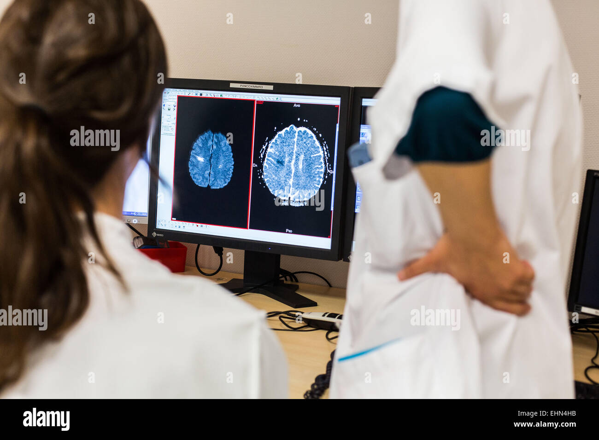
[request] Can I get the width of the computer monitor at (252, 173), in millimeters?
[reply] About 465 millimeters
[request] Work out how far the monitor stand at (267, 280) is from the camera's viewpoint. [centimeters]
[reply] About 158.4 centimeters
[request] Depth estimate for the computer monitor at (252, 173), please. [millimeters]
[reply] About 1524 millimeters
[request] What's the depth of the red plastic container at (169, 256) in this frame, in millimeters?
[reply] About 1649 millimeters
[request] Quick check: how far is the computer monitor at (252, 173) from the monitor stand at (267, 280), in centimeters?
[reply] About 22.3 centimeters
